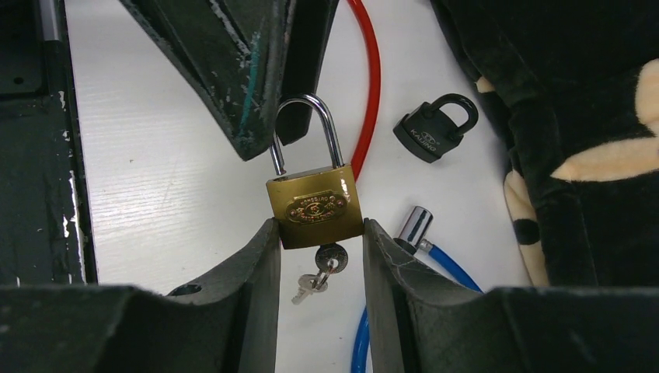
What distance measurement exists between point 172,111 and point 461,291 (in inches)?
11.55

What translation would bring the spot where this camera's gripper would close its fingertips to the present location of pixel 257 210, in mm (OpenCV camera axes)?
(-60, 3, 147)

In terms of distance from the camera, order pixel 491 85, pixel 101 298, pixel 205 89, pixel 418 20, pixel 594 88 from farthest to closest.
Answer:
pixel 418 20 → pixel 491 85 → pixel 594 88 → pixel 205 89 → pixel 101 298

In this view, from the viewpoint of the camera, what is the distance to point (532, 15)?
0.325 m

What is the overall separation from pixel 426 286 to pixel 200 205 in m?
0.245

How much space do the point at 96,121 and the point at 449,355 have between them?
31.8 cm

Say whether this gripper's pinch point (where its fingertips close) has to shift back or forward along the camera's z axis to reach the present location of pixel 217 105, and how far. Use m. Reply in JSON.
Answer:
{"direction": "back", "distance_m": 0.032}

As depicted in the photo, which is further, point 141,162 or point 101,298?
point 141,162

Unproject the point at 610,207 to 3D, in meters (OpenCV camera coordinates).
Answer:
(0.252, 0.017, 0.297)

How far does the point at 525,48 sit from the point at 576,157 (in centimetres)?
11.9

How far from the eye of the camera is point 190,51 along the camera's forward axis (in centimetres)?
11.2

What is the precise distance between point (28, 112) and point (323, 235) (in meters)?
0.272

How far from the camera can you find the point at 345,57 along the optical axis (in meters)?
0.367

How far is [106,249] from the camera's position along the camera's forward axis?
0.836 ft

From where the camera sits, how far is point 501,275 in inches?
14.01

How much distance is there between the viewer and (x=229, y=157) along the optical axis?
0.987 feet

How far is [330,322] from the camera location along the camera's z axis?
0.290 meters

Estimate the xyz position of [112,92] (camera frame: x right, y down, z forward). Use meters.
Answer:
(-0.184, -0.081, 0.285)

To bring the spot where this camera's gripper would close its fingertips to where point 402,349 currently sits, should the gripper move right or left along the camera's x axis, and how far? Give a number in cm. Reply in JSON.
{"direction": "right", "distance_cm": 1.7}

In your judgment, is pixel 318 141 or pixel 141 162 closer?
pixel 141 162

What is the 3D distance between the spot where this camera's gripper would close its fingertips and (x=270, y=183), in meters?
0.031

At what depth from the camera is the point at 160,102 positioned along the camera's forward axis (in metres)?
0.295

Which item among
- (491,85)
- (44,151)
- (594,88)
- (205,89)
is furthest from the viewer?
(491,85)

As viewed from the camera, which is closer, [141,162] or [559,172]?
[141,162]

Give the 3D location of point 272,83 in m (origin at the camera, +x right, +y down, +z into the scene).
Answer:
(-0.019, -0.035, 0.114)

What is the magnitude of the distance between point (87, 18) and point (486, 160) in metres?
0.425

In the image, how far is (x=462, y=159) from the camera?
14.95 inches
